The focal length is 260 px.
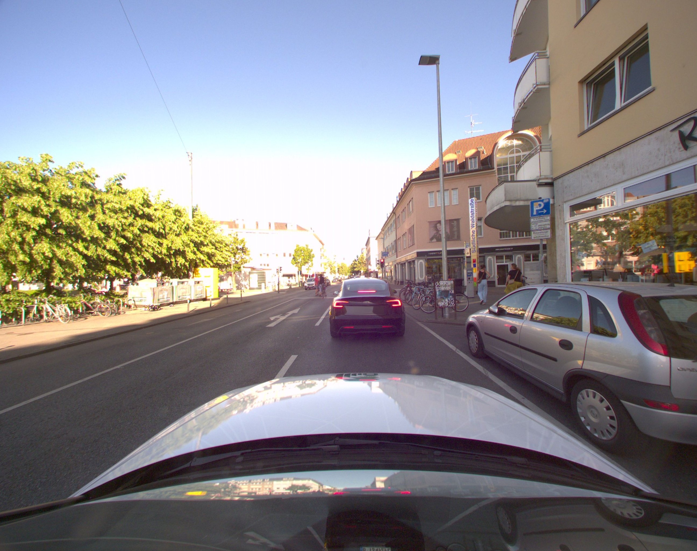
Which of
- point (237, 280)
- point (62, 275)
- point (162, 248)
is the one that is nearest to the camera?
point (62, 275)

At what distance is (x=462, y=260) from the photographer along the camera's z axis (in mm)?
26051

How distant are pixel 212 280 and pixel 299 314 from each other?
40.3ft

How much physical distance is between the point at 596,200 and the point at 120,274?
20985mm

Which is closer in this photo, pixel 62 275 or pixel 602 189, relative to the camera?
pixel 602 189

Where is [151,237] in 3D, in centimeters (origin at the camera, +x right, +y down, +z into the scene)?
(-1141, -203, 1473)

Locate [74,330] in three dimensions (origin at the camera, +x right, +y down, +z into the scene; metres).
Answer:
(-9.55, 1.90, 8.92)

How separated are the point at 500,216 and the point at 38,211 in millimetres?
18544

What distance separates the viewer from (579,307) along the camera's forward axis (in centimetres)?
261

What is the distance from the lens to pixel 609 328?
2254mm

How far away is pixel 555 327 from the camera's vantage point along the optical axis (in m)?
2.81

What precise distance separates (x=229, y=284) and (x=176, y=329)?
28.1 m

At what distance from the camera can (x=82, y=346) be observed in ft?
22.7

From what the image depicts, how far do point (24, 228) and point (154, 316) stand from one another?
5297mm

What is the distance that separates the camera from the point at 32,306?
1020 cm

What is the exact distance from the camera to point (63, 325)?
9.77 meters

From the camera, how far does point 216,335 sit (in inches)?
280

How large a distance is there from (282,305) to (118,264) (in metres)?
9.36

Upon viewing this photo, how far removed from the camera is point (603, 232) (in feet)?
26.9

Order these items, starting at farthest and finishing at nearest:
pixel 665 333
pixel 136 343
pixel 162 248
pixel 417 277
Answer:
pixel 417 277 > pixel 162 248 > pixel 136 343 > pixel 665 333

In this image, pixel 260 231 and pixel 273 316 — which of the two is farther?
pixel 260 231

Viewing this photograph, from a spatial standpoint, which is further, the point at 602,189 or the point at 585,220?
the point at 585,220

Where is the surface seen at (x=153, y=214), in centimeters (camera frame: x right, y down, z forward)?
(-1163, -344, 1520)
